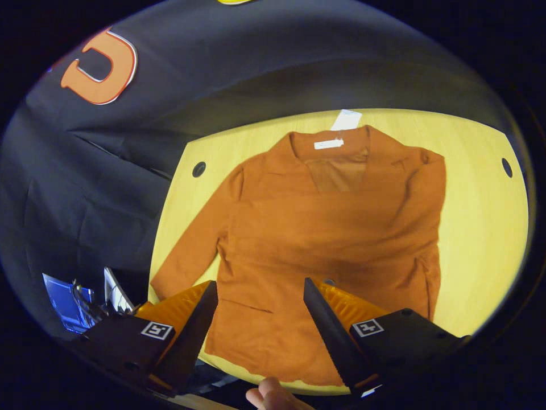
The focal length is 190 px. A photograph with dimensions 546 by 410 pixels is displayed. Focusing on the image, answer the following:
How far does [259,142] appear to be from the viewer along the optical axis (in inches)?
17.55

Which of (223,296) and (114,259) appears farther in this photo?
(114,259)

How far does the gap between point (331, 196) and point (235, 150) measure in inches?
12.29

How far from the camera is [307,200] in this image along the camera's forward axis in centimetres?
32.0

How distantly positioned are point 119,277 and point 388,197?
130.6 cm

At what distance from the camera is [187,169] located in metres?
0.568

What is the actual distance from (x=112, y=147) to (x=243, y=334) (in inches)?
32.46

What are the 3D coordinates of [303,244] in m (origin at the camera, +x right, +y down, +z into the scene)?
(0.051, 0.072, 0.291)

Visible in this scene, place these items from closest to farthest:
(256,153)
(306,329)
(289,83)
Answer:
(306,329)
(289,83)
(256,153)

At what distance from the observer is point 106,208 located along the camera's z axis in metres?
0.657

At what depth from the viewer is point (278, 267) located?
29.9 cm

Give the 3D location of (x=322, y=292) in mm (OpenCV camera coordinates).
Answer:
(37, 72, 117)

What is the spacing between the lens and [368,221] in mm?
256

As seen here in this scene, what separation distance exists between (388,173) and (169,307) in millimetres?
350

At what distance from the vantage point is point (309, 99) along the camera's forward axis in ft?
1.107

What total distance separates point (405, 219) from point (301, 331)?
10.41 inches

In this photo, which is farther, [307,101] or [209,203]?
[209,203]

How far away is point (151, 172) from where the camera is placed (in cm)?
66.8

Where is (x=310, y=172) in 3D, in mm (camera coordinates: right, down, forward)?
(72, -71, 343)

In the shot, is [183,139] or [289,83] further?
[183,139]

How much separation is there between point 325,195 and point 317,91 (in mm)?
244

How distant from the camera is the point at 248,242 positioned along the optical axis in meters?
0.345

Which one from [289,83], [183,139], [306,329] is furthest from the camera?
[183,139]
